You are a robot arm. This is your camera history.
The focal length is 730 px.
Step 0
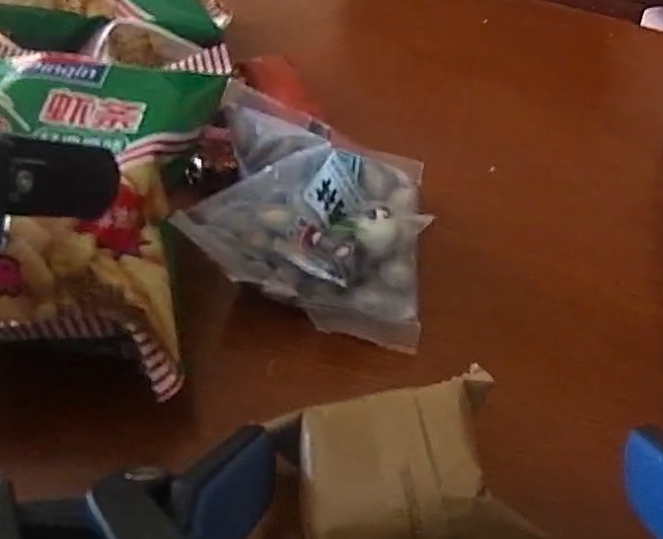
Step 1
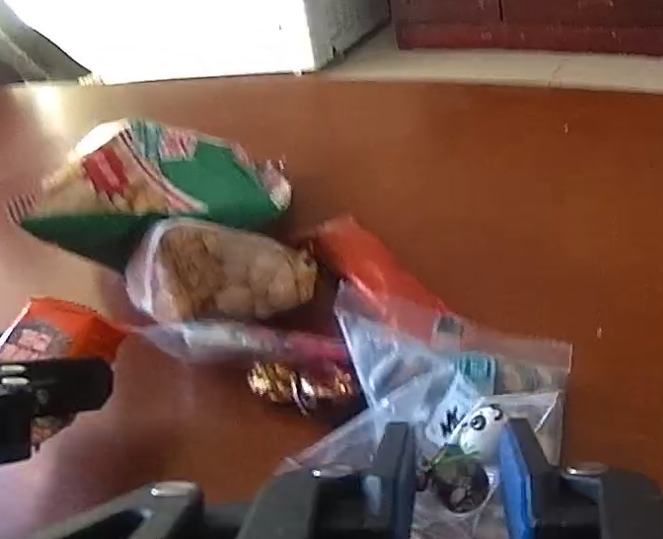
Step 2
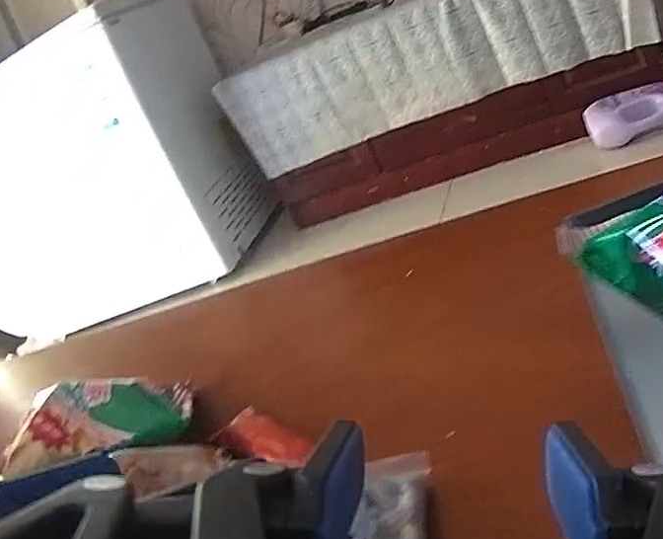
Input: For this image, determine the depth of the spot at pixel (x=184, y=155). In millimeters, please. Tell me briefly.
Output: Close to 2052 mm.
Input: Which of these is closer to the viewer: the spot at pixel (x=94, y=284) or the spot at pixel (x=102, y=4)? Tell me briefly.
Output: Looks like the spot at pixel (x=102, y=4).
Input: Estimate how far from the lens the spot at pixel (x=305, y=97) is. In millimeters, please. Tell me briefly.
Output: Around 2014 mm.
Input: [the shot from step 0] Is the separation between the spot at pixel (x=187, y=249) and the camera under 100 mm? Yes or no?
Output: no
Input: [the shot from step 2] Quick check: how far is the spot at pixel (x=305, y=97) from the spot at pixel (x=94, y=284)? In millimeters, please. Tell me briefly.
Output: Somewhere around 905 mm.
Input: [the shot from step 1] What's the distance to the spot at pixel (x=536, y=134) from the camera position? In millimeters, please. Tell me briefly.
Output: 399 mm, roughly.
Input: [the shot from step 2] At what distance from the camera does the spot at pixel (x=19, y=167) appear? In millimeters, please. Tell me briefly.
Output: Maybe 2122 mm.
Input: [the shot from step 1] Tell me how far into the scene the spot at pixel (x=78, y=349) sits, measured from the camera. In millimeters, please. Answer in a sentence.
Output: The camera is 246 mm from the spot at pixel (x=78, y=349).
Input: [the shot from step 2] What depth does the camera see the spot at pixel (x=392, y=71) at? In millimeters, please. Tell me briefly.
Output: Around 1897 mm.
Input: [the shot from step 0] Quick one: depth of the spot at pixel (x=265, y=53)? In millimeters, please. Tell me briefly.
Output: Depth: 378 mm.
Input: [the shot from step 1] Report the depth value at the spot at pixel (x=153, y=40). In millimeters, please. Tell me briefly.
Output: Somewhere near 2204 mm.
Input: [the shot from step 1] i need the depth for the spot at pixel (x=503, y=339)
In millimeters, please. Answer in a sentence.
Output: I'd say 239 mm.
